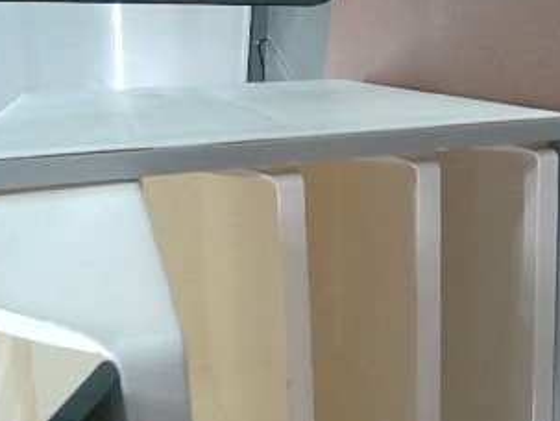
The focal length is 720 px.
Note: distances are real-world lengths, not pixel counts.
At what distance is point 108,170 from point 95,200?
0.022 meters

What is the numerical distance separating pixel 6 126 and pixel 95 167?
0.110 meters

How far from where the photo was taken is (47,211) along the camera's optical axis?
258mm

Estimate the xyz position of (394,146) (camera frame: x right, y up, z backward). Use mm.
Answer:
(50, 28, -311)

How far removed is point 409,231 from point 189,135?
4.46 inches

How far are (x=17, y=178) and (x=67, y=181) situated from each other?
0.017m

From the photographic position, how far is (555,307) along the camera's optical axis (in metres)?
0.360

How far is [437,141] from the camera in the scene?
31.6 centimetres

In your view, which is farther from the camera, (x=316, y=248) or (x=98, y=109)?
(x=98, y=109)

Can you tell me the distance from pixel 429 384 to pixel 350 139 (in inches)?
5.34

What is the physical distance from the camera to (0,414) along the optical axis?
30.1 centimetres

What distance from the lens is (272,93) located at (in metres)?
0.508

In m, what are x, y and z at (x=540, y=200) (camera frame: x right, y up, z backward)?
(0.131, 0.004, -0.347)

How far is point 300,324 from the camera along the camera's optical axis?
32.1 centimetres

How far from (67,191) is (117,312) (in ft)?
0.426

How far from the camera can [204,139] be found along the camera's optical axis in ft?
0.988

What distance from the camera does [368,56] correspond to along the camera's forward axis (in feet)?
2.119

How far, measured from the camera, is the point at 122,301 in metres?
0.175

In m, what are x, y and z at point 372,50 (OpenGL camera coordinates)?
(0.083, 0.144, -0.634)
